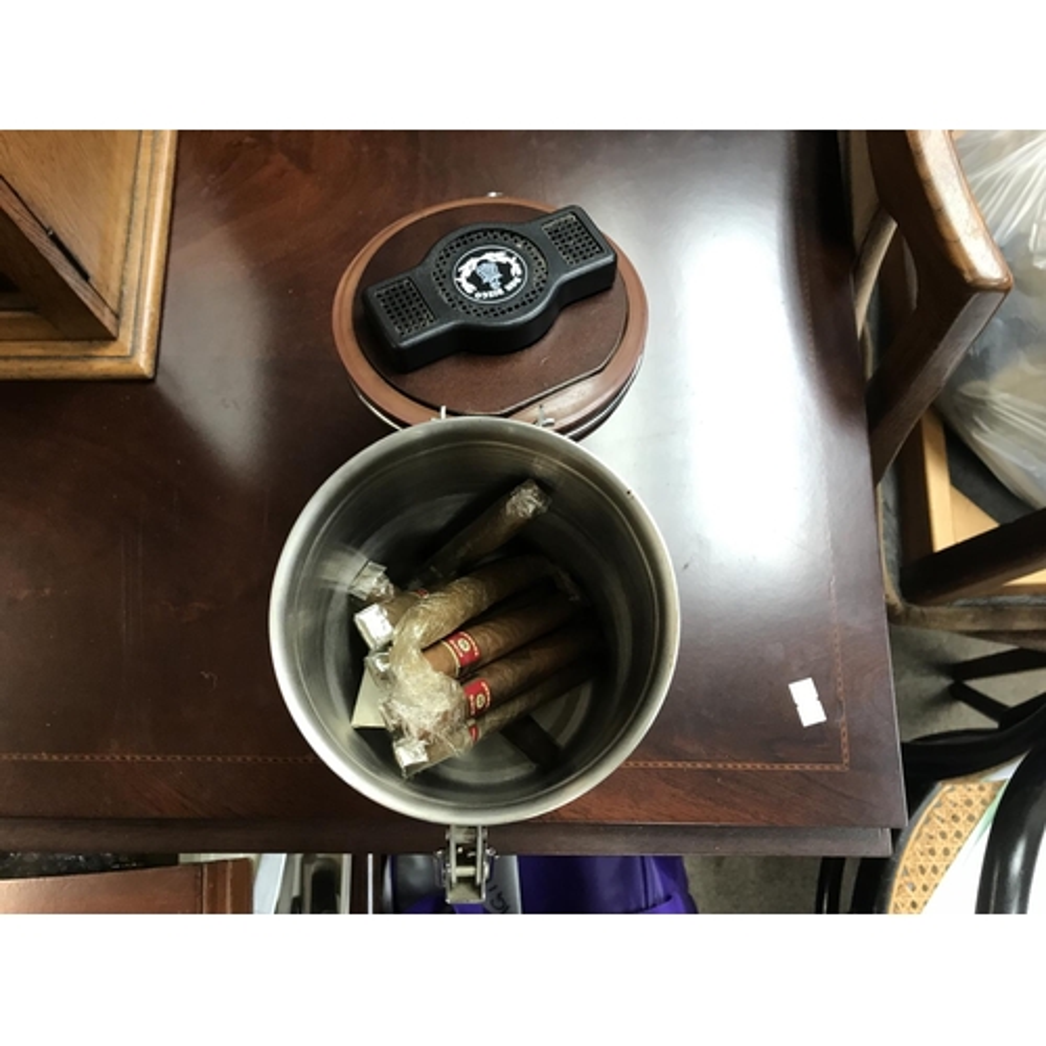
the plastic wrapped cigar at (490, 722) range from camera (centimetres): 49
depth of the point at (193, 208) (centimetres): 62
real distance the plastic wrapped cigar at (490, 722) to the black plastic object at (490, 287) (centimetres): 19
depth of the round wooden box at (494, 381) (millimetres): 508
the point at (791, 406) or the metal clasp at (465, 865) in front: metal clasp at (465, 865)
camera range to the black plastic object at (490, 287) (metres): 0.51
